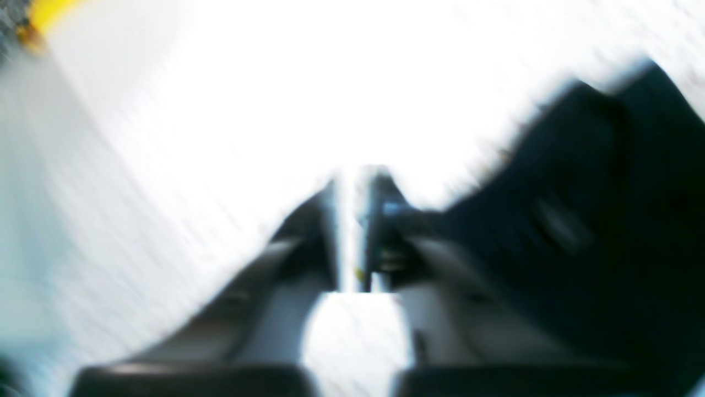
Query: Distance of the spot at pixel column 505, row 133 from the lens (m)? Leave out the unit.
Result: 0.23
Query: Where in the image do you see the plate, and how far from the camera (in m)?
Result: Plate not visible.
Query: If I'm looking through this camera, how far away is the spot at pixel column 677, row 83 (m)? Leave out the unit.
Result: 0.20
